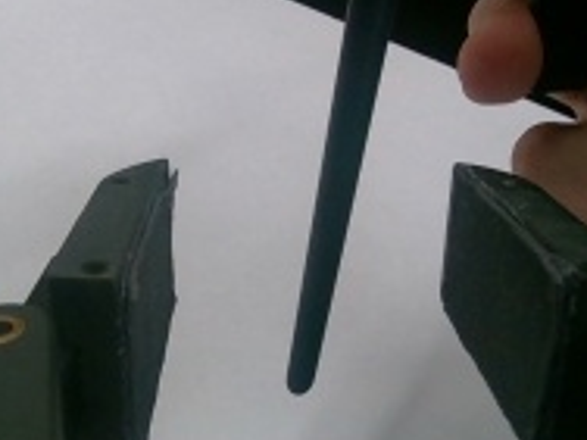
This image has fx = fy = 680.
Relative to the camera, the spot at pixel column 295, row 235 sits at a depth of 0.285 m.
Measured point to point, the stick at column 335, row 176 and the spot at pixel column 295, row 235 are 0.172 m apart.
The stick at column 335, row 176 sits 0.114 m from the camera.
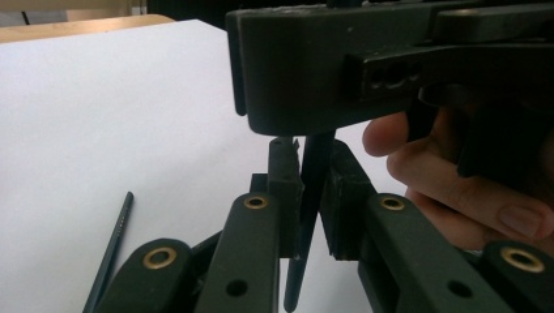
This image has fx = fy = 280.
Relative to the camera, the pen at column 312, row 196 sits at a depth of 0.090 m.
Measured point to point, the pen at column 312, row 196 and the spot at pixel column 97, row 209 are 0.163 m apart.
The spot at pixel column 222, row 82 sits 0.373 m from the camera.
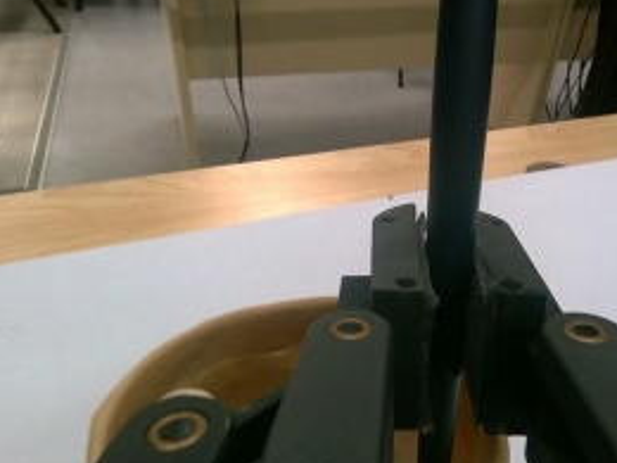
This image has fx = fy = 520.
Relative to the camera, the tan pouch at column 176, row 354 sits at a depth of 0.103 m.
Measured point to point, the tan pouch at column 176, row 354 and the spot at pixel column 494, row 312 are 0.061 m apart.
The upright brush at column 463, row 105 sits 0.077 m from the camera.
